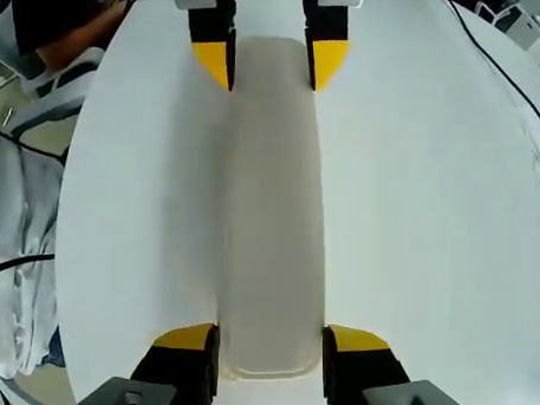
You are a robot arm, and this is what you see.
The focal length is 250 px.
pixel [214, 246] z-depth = 6 in.
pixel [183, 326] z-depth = 6 in.
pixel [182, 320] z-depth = 6 in.
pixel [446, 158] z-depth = 7 in.
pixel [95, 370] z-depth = 5 in.
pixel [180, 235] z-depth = 6 in.
